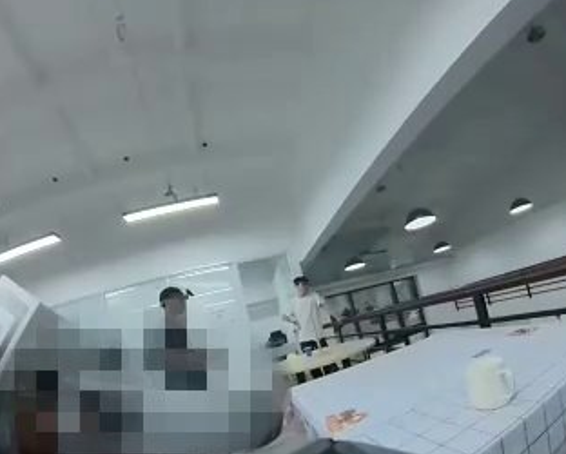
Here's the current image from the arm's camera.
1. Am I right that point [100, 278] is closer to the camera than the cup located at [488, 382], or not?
No
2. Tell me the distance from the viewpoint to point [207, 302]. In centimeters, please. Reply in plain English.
Point [207, 302] sits 426.1 cm from the camera.
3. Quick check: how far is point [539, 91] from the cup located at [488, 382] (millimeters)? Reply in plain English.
The 3D distance between point [539, 91] and the cup located at [488, 382] comes to 5025 mm.
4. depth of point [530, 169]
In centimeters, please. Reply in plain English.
The camera sees point [530, 169] at a depth of 449.1 cm.
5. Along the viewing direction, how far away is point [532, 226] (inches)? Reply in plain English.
Point [532, 226] lies at roughly 177.9 in from the camera.
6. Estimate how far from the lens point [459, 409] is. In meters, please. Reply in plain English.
Measured from the camera, point [459, 409] is 0.404 m away.
